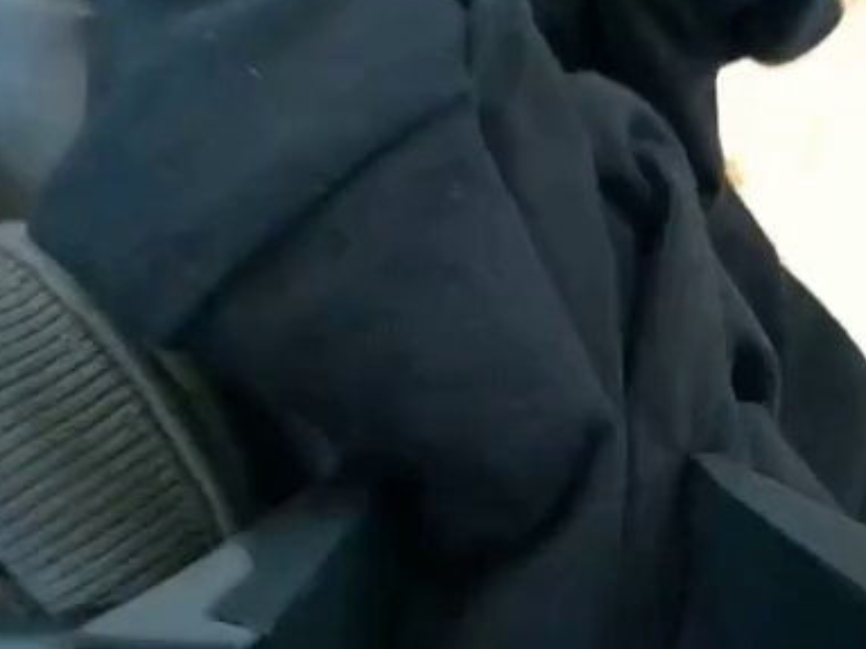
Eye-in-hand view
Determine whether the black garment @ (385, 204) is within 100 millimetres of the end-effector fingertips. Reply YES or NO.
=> YES
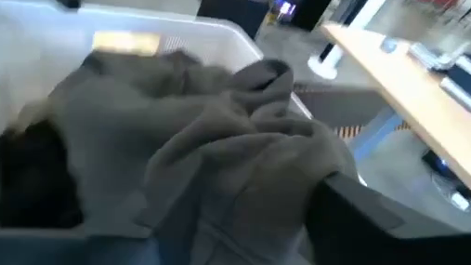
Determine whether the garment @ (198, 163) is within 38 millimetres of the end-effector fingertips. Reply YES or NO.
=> YES
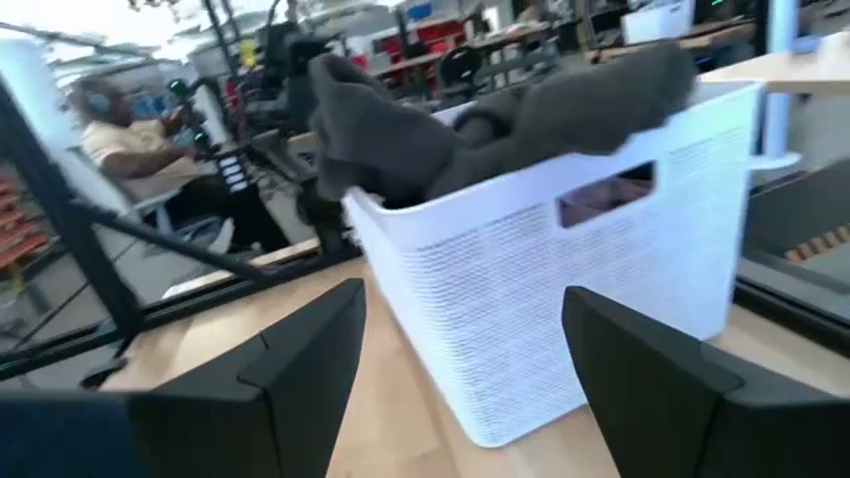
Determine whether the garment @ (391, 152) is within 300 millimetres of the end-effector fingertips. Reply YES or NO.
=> YES
